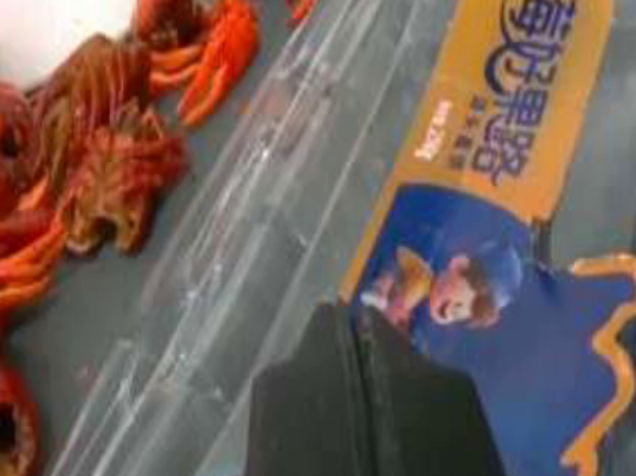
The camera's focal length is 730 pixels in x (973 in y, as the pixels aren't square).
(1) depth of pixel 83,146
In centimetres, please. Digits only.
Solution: 24.5
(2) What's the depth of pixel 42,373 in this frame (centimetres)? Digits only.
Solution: 20.8
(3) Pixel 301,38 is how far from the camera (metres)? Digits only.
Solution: 0.273
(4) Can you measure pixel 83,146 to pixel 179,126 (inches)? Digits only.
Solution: 1.4
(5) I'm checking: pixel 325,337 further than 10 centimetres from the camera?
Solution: Yes
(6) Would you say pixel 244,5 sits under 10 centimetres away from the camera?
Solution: No
